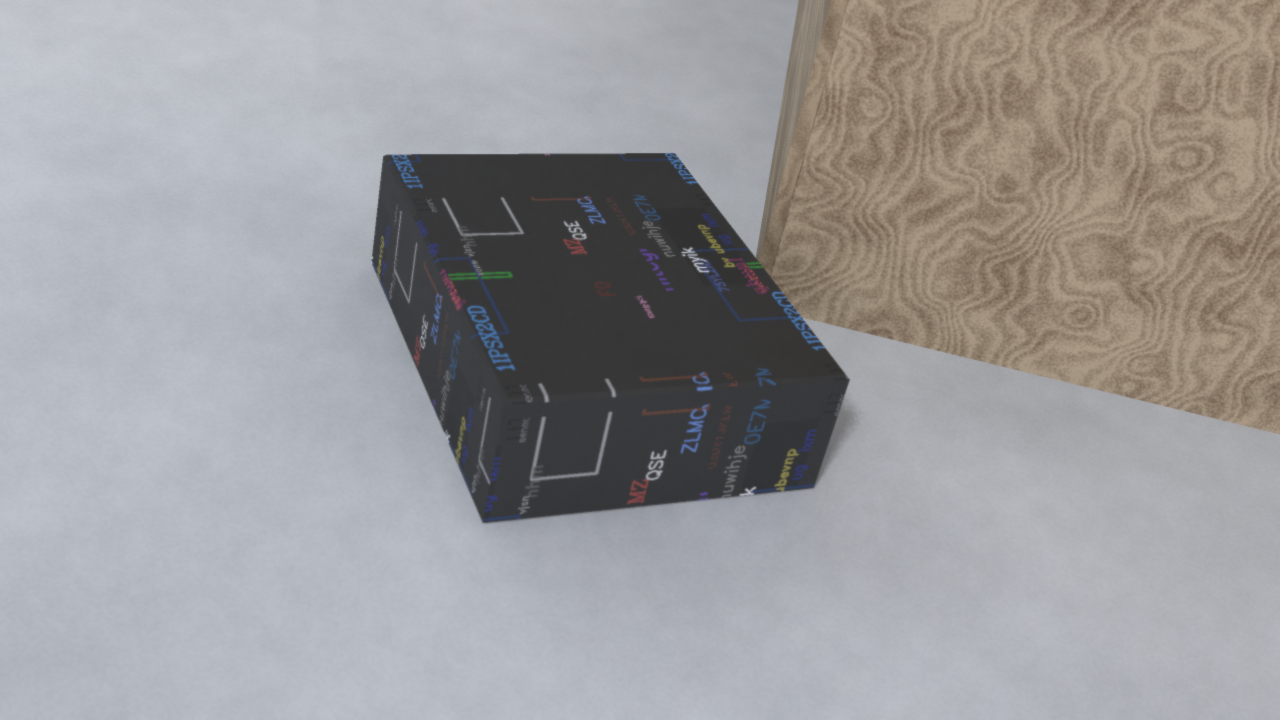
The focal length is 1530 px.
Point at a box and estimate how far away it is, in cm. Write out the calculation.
Pixel: (597, 333)
Edge pixels: (405, 342), (789, 301)
Apparent size = √((789 − 405)² + (342 − 301)²) = 386 px
Real size ≈ 8.1 cm
Distance = focal length × real size ÷ apparent size = 1530 × 8.1 ÷ 386 = 32.1 cm
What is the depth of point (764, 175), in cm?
43.1
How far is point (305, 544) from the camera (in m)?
0.27
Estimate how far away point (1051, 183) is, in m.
0.34
